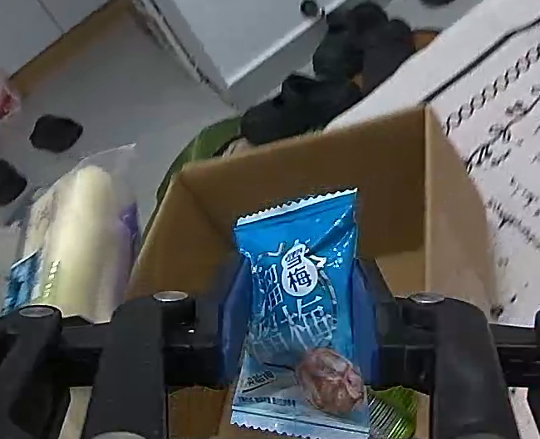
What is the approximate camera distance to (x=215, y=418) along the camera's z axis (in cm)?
30.9

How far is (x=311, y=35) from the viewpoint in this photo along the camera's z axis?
53.43 inches

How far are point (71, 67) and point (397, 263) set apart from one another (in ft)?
6.801

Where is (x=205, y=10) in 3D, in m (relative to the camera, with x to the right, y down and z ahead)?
(-0.141, -0.443, 1.273)

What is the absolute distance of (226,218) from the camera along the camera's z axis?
35.6 cm

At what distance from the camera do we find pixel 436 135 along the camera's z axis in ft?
0.860

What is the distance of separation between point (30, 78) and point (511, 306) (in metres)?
2.301

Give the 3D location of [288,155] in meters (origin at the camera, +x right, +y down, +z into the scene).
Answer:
(0.009, -0.032, 0.315)

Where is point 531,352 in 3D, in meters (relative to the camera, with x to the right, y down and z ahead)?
(0.039, 0.021, 0.087)

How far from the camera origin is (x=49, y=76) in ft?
7.268

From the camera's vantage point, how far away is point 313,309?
138 millimetres

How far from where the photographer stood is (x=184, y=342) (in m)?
0.096

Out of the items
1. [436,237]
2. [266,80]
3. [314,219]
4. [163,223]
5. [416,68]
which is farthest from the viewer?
[266,80]

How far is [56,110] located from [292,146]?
1.842 m

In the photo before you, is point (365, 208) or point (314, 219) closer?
point (314, 219)

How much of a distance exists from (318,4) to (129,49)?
86.3 centimetres

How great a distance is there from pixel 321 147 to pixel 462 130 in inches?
4.87

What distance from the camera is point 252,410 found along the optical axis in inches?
5.61

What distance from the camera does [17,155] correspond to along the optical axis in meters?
1.886

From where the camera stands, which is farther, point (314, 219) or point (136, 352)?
point (314, 219)

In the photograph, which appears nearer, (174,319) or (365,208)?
(174,319)

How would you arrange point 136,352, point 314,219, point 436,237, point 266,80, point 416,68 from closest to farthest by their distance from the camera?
point 136,352 < point 314,219 < point 436,237 < point 416,68 < point 266,80

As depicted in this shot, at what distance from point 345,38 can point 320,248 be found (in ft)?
3.893
